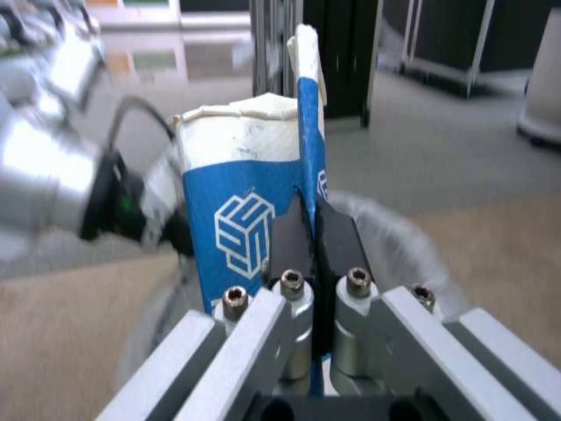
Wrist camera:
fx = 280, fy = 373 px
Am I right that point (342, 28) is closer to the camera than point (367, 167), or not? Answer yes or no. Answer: no
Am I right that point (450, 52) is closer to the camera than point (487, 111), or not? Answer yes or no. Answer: no
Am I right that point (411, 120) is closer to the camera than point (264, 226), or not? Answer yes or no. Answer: no
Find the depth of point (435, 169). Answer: 1.22 m
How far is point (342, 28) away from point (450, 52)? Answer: 1.26 m
